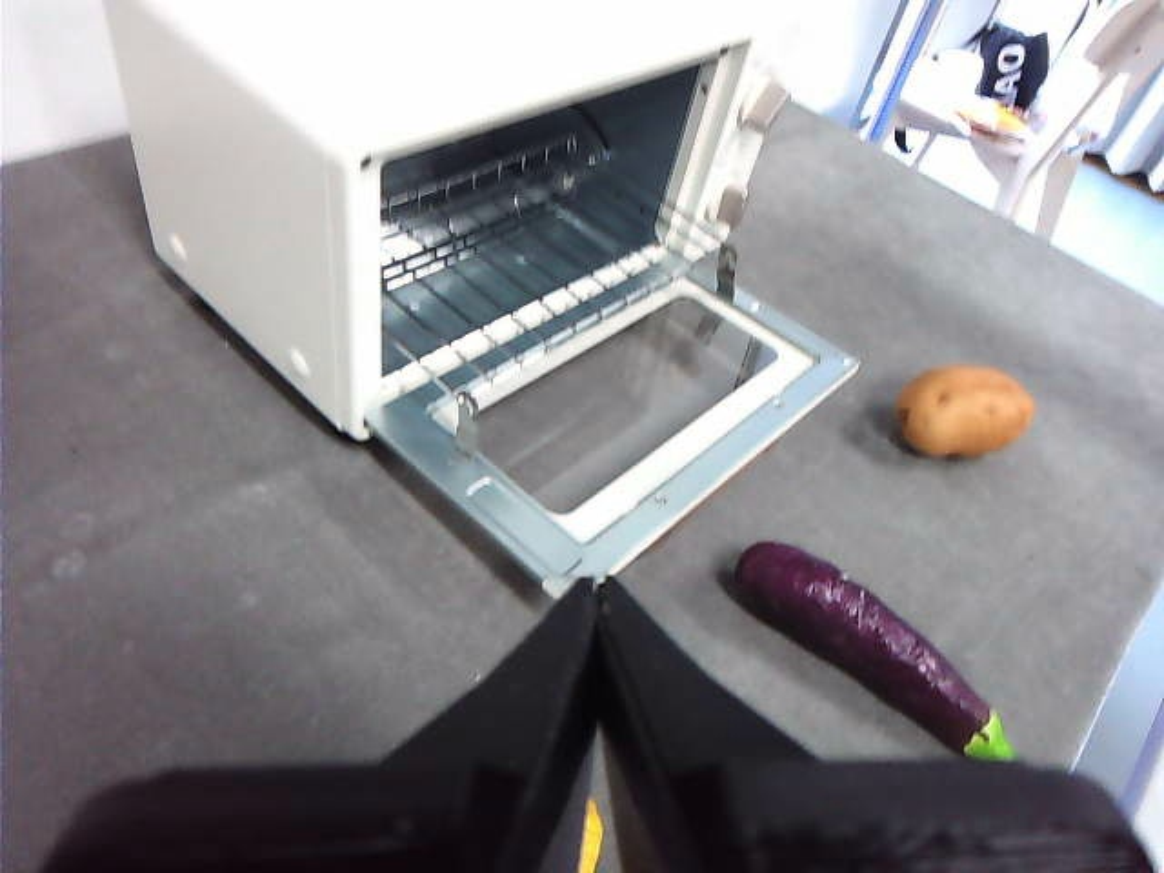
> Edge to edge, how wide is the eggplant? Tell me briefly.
About 4.0 cm across.
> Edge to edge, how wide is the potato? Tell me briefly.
About 6.1 cm across.
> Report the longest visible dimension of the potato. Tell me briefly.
Estimated 8.9 cm.
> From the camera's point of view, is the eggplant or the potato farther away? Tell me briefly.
That would be the potato.
